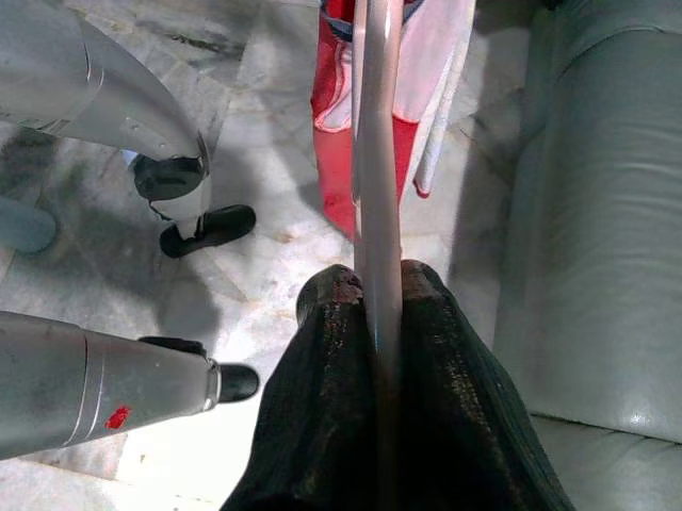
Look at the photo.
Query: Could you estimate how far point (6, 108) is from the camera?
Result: The depth is 30.4 cm.
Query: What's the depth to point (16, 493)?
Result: Roughly 69.1 cm.
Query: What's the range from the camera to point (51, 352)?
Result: Approximately 26.9 cm.
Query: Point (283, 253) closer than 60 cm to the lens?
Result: No
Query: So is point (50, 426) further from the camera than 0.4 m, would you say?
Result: No
